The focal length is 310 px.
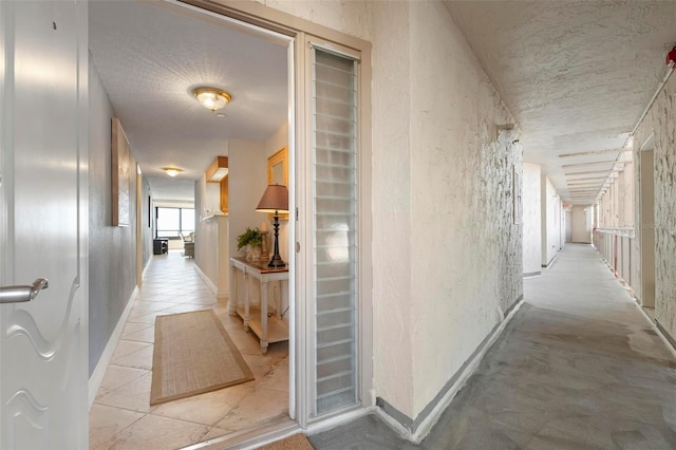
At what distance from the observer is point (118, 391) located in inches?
84.1

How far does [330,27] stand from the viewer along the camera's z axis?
1.66 metres

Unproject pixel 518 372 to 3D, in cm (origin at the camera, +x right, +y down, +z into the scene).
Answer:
(130, 106, 224)

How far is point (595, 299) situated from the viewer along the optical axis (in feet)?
14.6

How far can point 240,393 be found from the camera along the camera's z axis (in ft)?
6.86

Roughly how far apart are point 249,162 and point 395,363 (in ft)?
11.1

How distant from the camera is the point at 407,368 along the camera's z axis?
62.5 inches

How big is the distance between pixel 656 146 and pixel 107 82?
5162mm

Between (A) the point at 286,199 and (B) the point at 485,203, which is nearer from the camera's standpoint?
(B) the point at 485,203

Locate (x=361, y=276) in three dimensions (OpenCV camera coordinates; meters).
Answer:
(0.14, 0.29, 1.78)

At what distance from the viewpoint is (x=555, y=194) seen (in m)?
10.5

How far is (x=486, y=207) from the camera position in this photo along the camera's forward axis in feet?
8.83

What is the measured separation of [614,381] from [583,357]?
1.25ft

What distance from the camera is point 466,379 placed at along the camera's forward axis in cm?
213

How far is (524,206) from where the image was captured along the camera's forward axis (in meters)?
6.14

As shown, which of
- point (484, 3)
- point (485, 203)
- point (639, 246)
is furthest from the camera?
point (639, 246)

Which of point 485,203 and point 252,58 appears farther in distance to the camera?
point 485,203

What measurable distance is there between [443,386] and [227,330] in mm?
2476

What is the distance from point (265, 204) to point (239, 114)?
1050 millimetres

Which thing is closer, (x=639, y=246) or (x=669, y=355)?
(x=669, y=355)

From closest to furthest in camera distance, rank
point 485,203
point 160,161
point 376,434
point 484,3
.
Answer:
point 376,434
point 484,3
point 485,203
point 160,161

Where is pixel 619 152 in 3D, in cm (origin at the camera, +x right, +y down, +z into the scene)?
(485, -125, 536)

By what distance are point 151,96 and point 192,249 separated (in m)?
9.61
